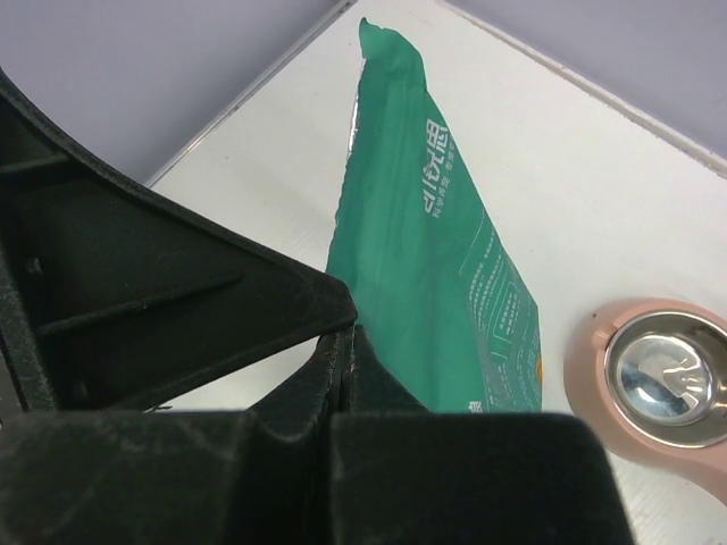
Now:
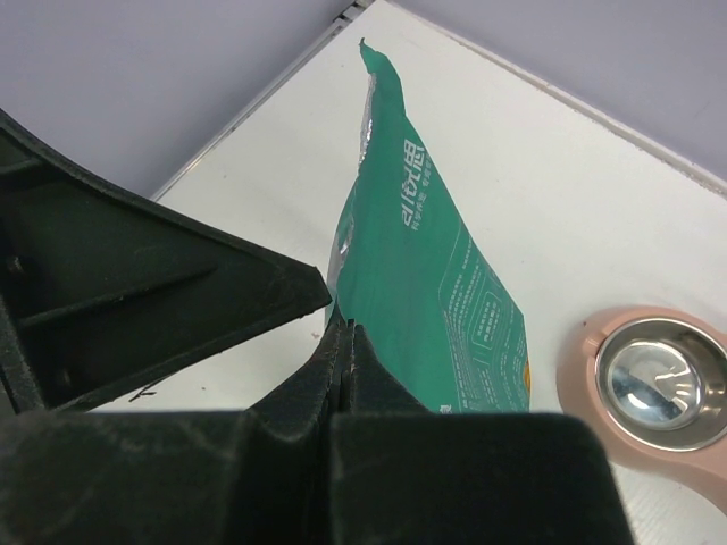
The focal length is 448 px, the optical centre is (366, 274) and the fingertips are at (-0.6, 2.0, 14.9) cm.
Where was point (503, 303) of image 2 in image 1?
[522, 294]
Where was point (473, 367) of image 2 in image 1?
[491, 361]
